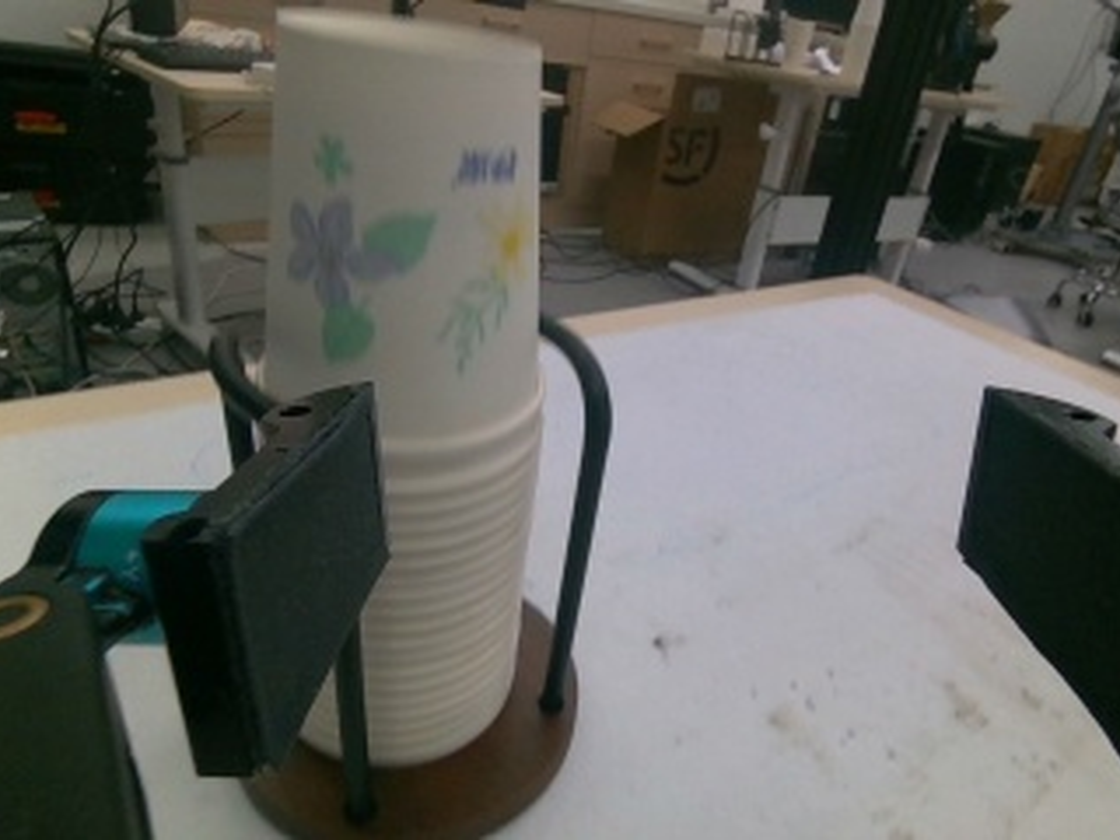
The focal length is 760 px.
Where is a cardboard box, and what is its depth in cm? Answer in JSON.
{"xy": [691, 148], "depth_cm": 264.3}
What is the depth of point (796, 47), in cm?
227.0
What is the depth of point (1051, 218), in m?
4.369
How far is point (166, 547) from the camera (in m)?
0.063
